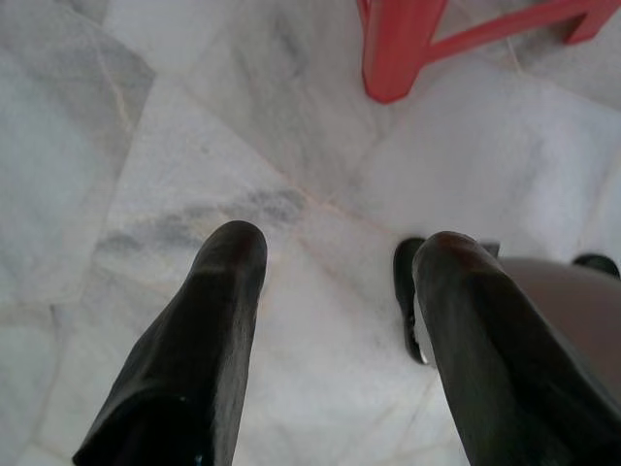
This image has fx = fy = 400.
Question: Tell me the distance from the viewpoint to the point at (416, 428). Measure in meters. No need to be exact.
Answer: 0.63 m

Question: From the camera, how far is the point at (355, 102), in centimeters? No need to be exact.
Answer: 60 cm

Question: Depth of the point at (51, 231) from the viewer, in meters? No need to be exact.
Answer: 0.69 m

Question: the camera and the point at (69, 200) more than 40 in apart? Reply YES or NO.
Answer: NO

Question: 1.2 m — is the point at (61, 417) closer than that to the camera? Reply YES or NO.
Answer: YES

